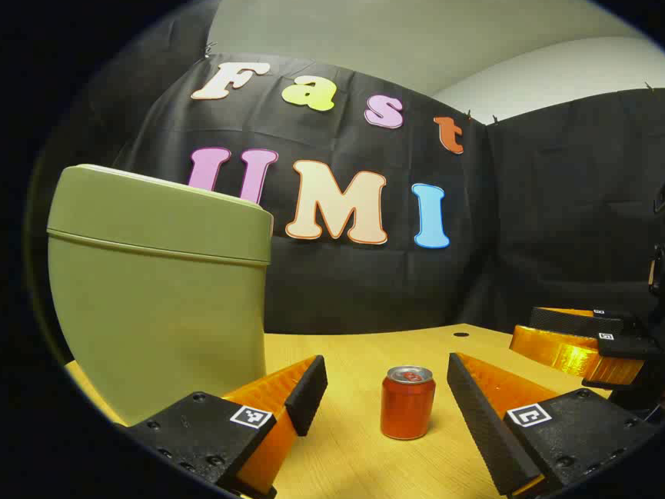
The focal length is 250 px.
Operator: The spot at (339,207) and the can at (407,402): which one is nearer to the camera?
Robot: The can at (407,402)
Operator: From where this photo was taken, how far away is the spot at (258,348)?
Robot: 0.167 metres
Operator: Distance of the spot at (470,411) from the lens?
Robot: 0.074 metres
